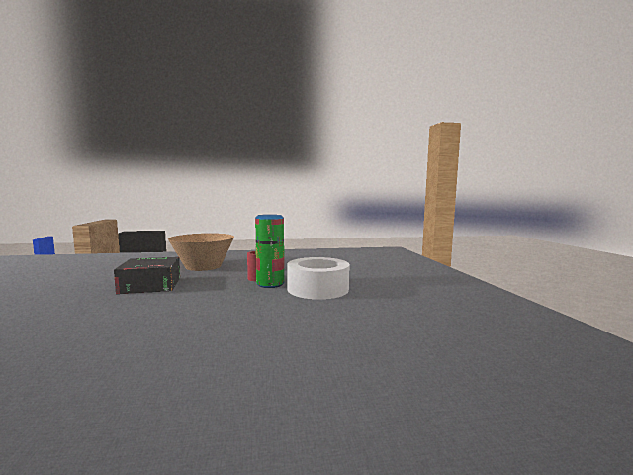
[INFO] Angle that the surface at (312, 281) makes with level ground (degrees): 90
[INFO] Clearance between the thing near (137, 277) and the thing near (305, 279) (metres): 0.205
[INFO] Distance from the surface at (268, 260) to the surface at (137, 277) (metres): 0.226
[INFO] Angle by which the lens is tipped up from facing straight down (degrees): 81
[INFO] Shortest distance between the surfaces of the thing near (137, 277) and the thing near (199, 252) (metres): 0.034
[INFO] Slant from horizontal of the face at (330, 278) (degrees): 90
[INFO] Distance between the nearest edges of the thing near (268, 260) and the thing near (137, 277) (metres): 0.149
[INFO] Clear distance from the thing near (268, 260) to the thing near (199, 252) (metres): 0.124
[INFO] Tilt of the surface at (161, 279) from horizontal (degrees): 90
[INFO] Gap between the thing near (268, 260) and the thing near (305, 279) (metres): 0.012
